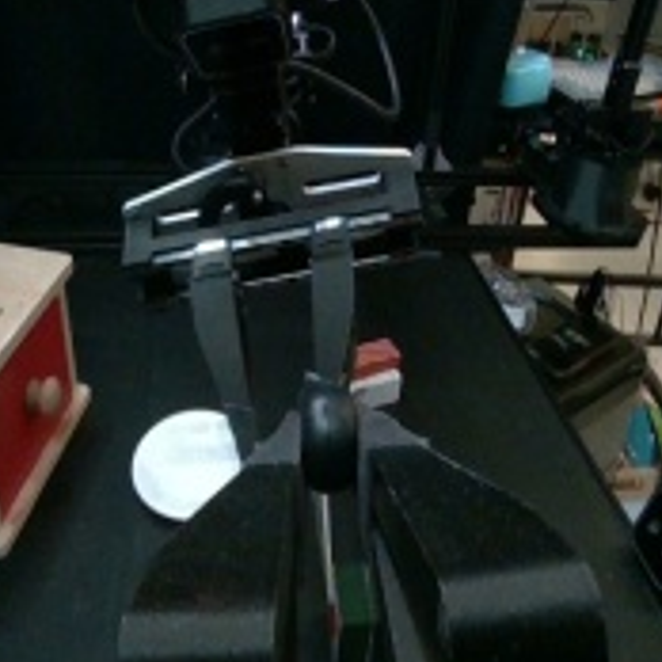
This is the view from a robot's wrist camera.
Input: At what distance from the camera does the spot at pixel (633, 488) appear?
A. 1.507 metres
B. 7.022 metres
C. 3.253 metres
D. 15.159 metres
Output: A. 1.507 metres
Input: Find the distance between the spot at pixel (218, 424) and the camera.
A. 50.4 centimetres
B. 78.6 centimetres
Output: A. 50.4 centimetres
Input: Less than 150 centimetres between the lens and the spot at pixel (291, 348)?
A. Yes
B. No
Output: A. Yes
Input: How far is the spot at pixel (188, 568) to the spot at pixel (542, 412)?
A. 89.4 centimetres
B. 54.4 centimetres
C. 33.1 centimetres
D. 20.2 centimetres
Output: B. 54.4 centimetres
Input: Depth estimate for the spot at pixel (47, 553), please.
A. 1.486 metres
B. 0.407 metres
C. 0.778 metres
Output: B. 0.407 metres
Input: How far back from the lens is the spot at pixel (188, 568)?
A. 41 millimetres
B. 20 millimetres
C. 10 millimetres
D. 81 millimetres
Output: D. 81 millimetres
